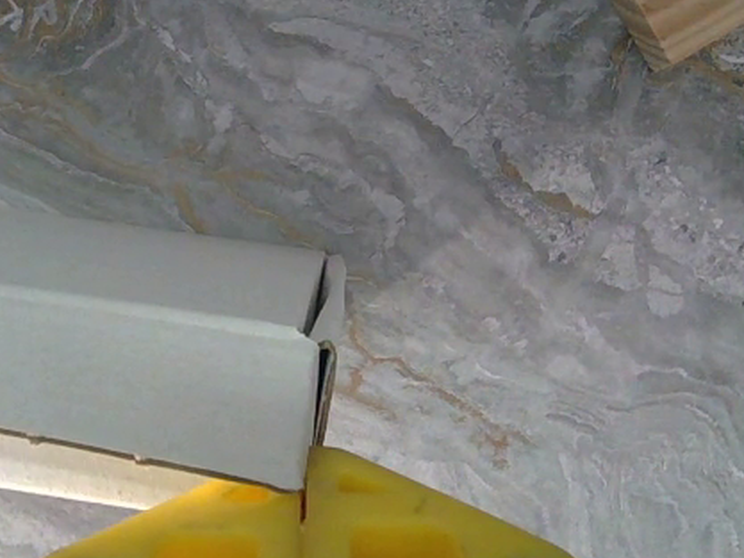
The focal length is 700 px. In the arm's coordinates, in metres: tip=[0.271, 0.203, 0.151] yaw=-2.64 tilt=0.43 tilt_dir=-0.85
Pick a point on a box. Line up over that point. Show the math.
Box: at (27, 332)
Where the gripper would land: (340, 322)
Gap right in the image ≈ -0.040 m
Gap up in the image ≈ 0.021 m
Image right, in the arm's axes = (cos(yaw), sin(yaw)) = (cos(-2.64), sin(-2.64)) = (-0.877, -0.481)
Image up, in the arm's axes = (-sin(yaw), cos(yaw)) = (0.481, -0.877)
Move = gap right × image right + gap up × image up = -0.040 × (-0.877, -0.481) + 0.021 × (0.481, -0.877) = (0.045, 0.001) m
Target = tip + move = (0.271, 0.203) + (0.045, 0.001) = (0.316, 0.204) m
Length of the move = √(0.045² + 0.001²) = 0.045 m
Lined up already (within 0.02 m)? 0.045 ≥ 0.02, so no
